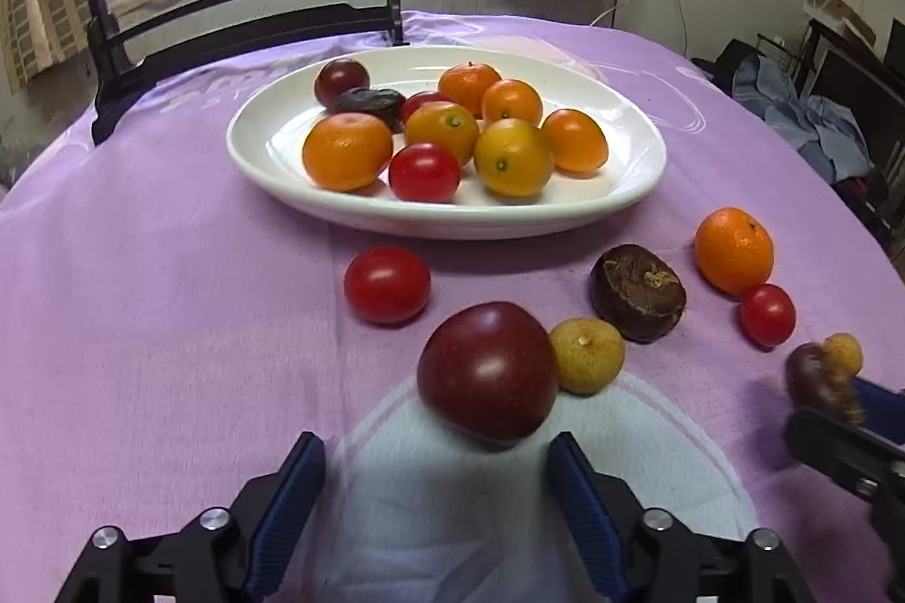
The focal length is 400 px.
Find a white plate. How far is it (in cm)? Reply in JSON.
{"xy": [268, 130], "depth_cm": 21.0}
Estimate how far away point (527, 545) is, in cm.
10.6
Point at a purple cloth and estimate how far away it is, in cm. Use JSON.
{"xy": [144, 328], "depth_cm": 14.6}
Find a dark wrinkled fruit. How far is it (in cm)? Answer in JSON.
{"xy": [635, 290], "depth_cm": 14.0}
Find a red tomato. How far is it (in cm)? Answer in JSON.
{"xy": [388, 281], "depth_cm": 13.5}
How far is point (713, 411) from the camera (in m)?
0.13
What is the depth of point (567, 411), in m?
0.13
